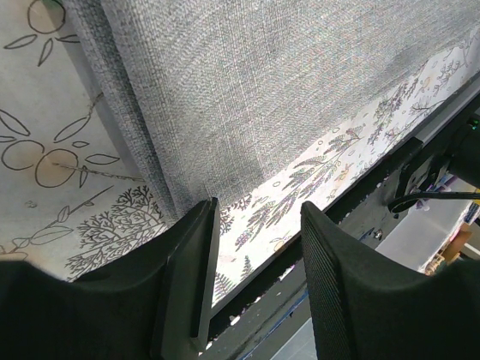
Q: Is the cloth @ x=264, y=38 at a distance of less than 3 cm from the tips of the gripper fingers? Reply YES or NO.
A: NO
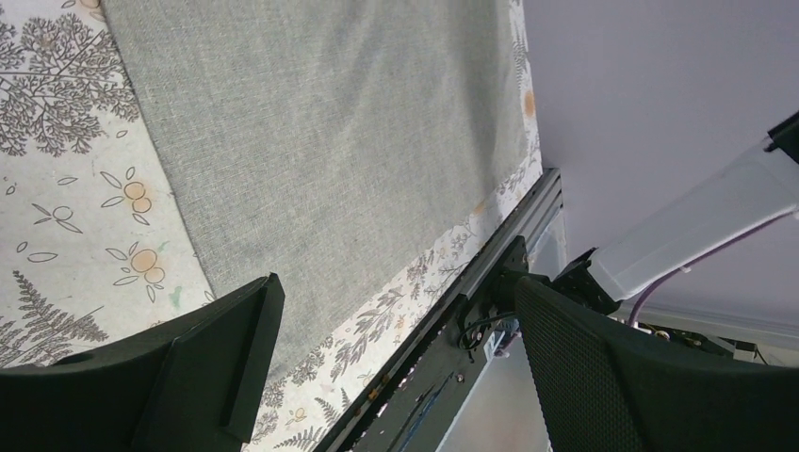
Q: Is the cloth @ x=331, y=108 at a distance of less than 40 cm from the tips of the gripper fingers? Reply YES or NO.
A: YES
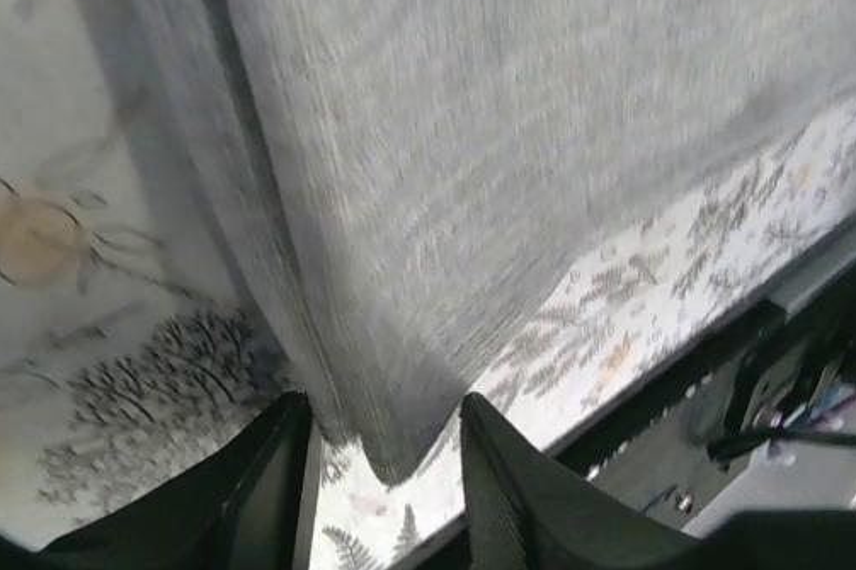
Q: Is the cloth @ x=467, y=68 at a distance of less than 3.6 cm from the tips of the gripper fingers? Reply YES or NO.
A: NO
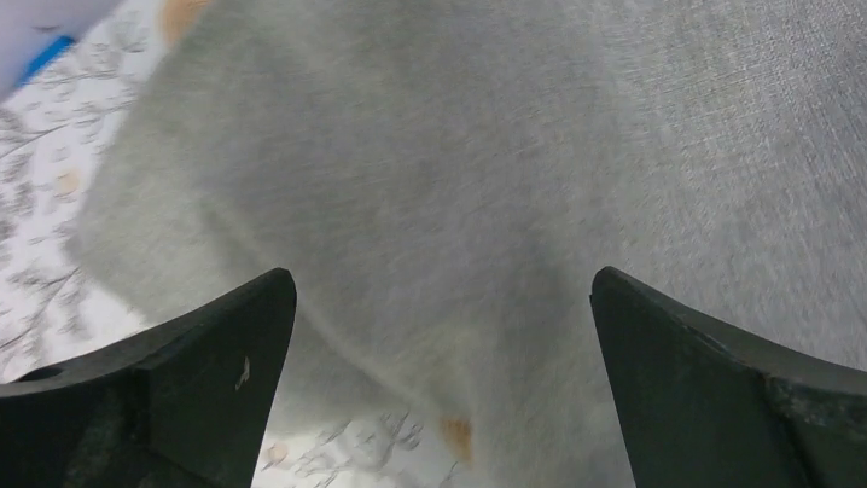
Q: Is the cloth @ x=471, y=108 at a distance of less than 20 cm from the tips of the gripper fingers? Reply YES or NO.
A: YES
